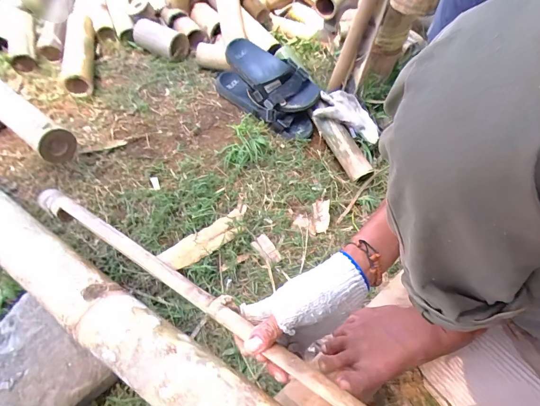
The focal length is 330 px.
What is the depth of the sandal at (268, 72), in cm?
82.8
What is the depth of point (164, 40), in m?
0.90
